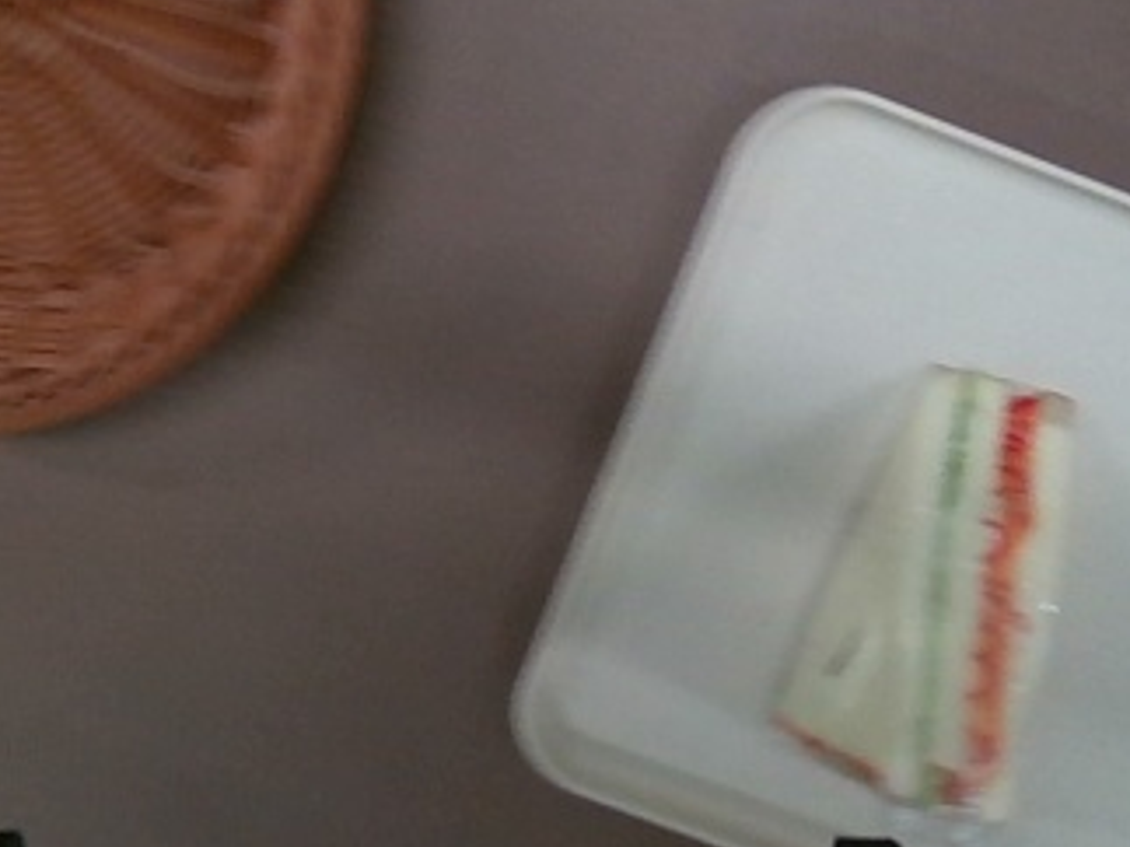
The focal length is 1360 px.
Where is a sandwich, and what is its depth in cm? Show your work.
Position in the image: (949, 596)
Edge pixels: (879, 792), (989, 376)
Apparent size = √((989 - 879)² + (792 - 376)²) = 430 px
Actual size ≈ 14.4 cm
Depth = focal length × actual size / apparent size = 1360 × 14.4 / 430 = 45.5 cm
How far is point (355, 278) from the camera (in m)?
0.466
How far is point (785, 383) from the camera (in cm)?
45.8
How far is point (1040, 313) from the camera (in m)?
0.444
